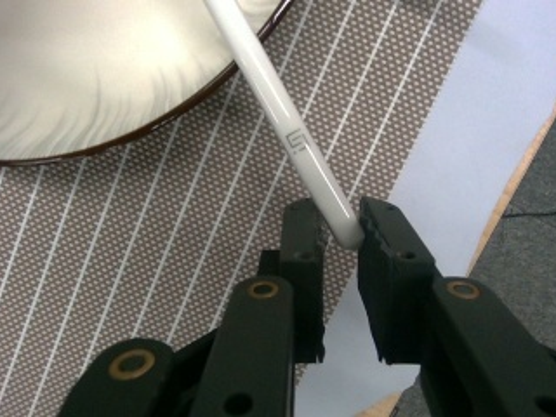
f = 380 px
1. Measure the surface at (344, 299) to the dark-rimmed plate located at (68, 79), straight line.
About 117 mm.
2. Need depth of the surface at (344, 299) from the camera.
About 135 mm.
3. Find out if the dark-rimmed plate located at (68, 79) is farther than 90 mm from the camera
Yep.
4. What's the z-distance of the surface at (383, 386) from the camera?
About 140 mm.
5. farther from camera: the surface at (390, 311) or the surface at (348, 18)?
The surface at (348, 18).
6. is the surface at (287, 32) further away than 200 mm from cam
Nope.
7. 71 mm — is the surface at (268, 150) closer than that to the camera?
Nope.
8. Quick one: depth of the surface at (230, 289)?
About 138 mm.
